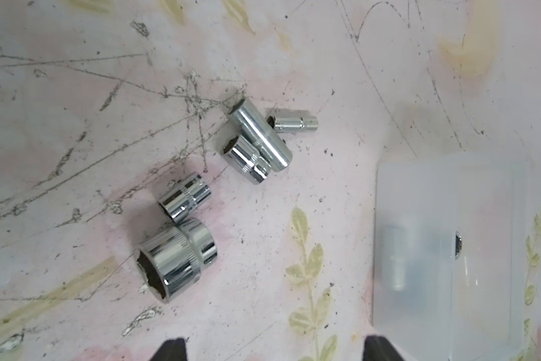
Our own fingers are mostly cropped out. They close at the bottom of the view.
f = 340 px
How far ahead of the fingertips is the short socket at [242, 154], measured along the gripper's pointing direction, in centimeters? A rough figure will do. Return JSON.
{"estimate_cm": 12}

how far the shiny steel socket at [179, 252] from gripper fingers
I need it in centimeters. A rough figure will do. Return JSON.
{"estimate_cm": 8}

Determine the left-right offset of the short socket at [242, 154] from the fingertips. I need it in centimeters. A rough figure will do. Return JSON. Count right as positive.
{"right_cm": -2}

